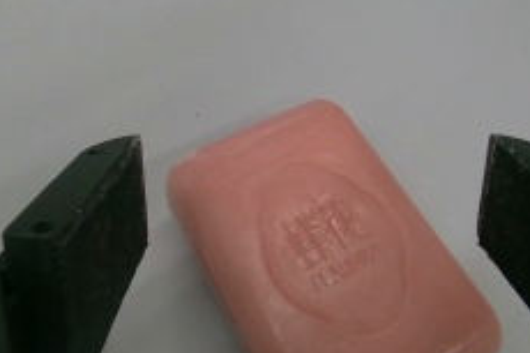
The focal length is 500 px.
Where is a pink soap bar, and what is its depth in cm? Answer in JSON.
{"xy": [360, 312], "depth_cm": 10.6}
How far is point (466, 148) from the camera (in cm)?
16.5
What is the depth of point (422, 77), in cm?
17.9
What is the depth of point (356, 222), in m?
0.117
